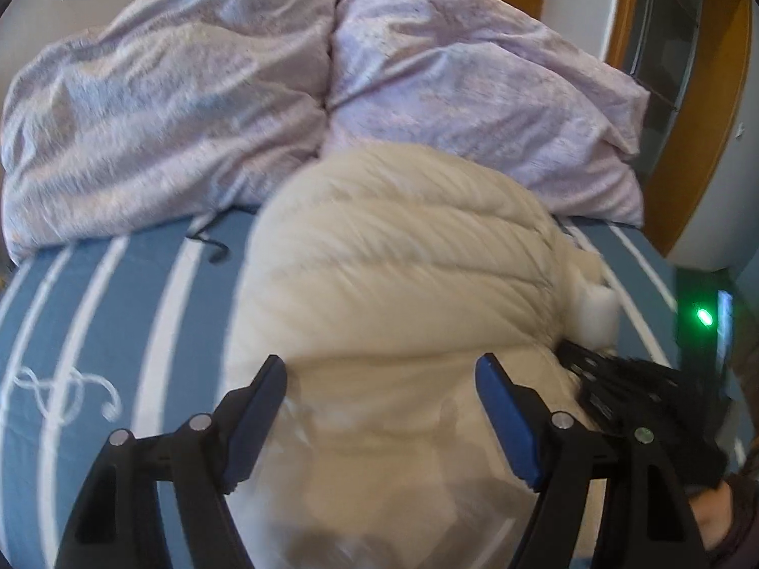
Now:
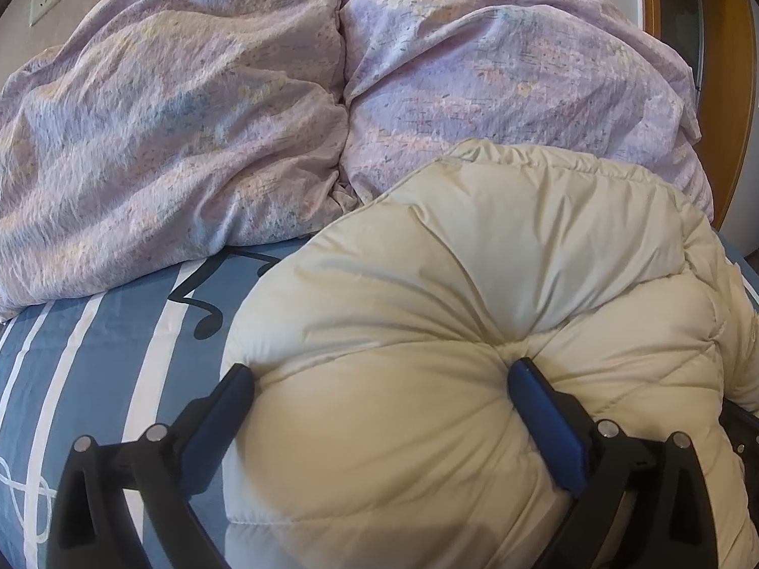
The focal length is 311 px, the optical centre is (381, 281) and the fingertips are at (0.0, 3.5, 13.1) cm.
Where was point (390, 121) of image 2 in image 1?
[355, 126]
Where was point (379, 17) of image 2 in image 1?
[357, 50]
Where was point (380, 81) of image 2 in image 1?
[352, 97]
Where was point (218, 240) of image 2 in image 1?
[227, 200]
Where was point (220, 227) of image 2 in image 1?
[229, 190]
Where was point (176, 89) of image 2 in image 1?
[207, 89]
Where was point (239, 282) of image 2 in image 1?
[241, 229]
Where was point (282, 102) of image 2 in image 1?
[281, 106]
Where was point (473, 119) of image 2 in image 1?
[412, 131]
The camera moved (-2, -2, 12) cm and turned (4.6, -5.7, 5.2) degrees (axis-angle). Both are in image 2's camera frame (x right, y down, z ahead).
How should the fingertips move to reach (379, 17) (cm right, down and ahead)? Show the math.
In image 1: (357, 50)
Lens distortion: too large to triangulate
Estimated depth ≈ 19.2 cm
Right of the camera ≈ -0.2 cm
Down from the camera ≈ -22.2 cm
Offset = (right, down, depth) − fingertips = (-0.2, -22.2, 19.2) − (0.0, 3.5, 13.1) = (-0.2, -25.7, 6.1) cm
Is that point where the fingertips would close? no
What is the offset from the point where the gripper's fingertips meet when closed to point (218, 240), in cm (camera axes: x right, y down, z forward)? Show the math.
In image 1: (227, 200)
Lens distortion: too large to triangulate
Estimated depth ≈ 24.4 cm
Right of the camera ≈ -14.3 cm
Down from the camera ≈ -3.6 cm
Offset = (right, down, depth) − fingertips = (-14.3, -3.6, 24.4) − (0.0, 3.5, 13.1) = (-14.3, -7.1, 11.3) cm
Is that point where the fingertips would close? no
